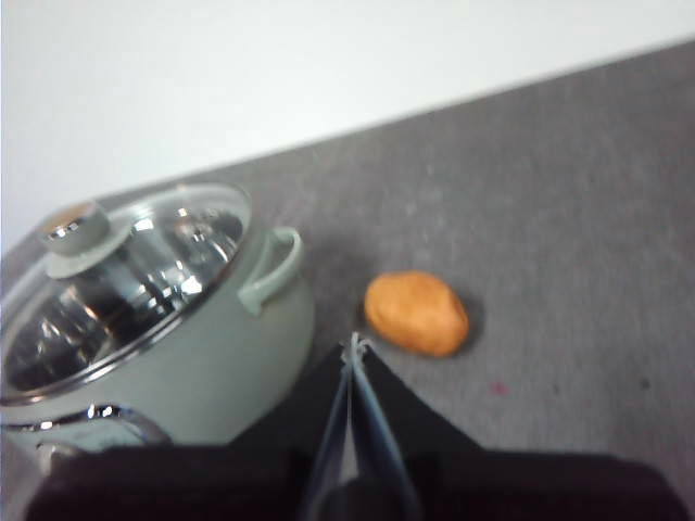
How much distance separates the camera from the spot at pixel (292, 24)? 0.708m.
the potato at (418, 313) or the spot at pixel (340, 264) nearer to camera The potato at (418, 313).
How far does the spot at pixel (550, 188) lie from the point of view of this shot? 0.493m.
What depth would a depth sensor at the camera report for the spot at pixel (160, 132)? 0.877m.
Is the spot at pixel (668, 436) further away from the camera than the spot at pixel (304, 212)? No.
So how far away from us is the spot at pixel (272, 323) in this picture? 0.358m.
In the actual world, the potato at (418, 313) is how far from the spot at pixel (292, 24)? 0.533m.
